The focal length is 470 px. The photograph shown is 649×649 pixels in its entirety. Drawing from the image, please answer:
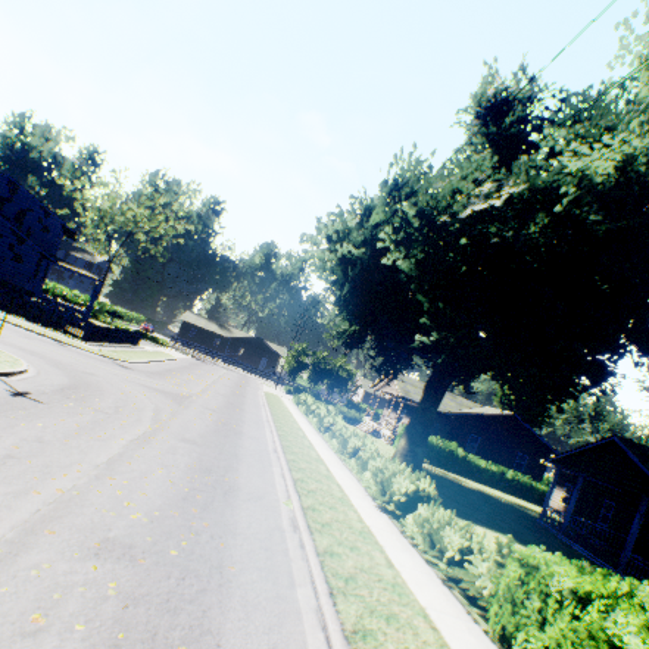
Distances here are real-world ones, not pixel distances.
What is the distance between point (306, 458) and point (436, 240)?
1084 centimetres

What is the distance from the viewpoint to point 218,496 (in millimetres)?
10041

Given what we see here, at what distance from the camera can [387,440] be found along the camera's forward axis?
41.8 m

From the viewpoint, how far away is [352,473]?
19.1 metres

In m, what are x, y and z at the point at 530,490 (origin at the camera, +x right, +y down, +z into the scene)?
(17.18, 14.10, 39.14)

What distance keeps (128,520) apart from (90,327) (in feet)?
82.5

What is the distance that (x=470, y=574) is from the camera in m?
9.98

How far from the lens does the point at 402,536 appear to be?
1232 centimetres

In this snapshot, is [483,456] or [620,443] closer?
[620,443]

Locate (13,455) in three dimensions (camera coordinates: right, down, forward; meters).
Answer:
(-5.49, 2.34, 7.92)

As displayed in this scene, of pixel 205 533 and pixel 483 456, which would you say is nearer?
pixel 205 533

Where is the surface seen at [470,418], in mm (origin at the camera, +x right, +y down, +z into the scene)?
(13234, 8824, 43008)

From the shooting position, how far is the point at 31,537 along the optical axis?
565cm

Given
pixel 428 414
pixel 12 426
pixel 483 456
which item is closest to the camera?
pixel 12 426

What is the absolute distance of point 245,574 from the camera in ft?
22.8

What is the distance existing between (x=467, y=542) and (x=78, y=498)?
8268mm

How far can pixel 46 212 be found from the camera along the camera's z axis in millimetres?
43393

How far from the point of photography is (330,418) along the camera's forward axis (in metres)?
29.0

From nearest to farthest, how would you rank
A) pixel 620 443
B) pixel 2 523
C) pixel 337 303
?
pixel 2 523 → pixel 620 443 → pixel 337 303

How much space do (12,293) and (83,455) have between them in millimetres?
6778

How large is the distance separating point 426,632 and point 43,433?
8397 millimetres

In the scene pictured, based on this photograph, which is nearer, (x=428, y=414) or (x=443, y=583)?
(x=443, y=583)

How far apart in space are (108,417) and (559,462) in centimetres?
2506
